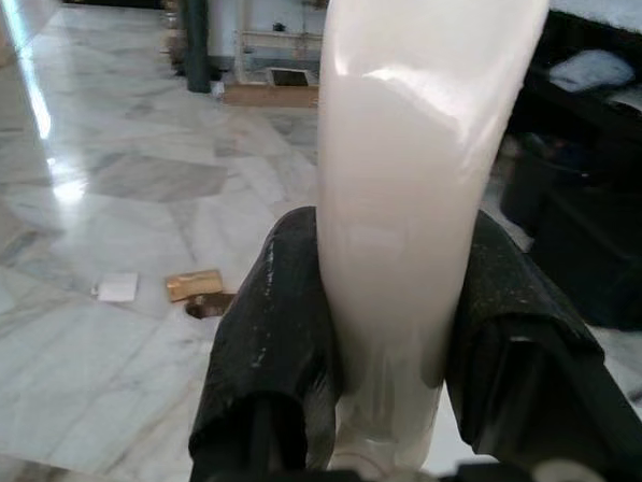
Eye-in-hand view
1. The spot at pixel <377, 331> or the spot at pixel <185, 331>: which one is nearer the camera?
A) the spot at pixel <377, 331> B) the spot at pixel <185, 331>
A
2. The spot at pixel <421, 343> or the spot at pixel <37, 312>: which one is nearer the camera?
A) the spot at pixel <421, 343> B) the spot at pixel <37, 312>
A
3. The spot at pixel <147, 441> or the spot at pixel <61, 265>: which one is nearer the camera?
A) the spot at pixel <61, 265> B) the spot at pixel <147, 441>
B
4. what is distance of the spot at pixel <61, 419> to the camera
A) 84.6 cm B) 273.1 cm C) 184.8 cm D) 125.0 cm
A
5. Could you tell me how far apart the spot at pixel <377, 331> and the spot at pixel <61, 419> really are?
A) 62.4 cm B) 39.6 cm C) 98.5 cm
C
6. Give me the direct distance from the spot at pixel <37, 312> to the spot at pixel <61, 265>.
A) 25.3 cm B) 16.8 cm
B
